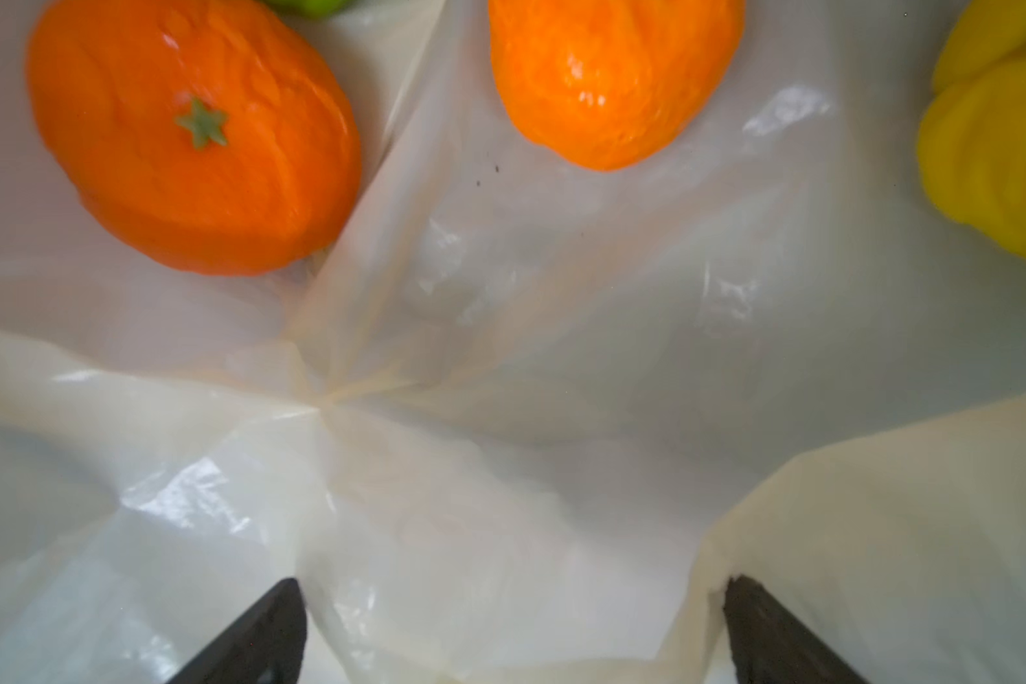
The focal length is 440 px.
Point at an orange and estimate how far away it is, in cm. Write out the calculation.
Pixel: (195, 116)
Edges: (79, 194), (310, 46)
Size in pixels = √((310 − 79)² + (194 − 46)²) = 274 px
Physical size ≈ 6.4 cm
Depth = focal length × physical size ÷ size in pixels = 440 × 6.4 ÷ 274 = 10.3 cm
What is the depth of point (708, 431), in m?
0.139
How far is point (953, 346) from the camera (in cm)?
12.0
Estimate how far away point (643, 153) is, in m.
0.107
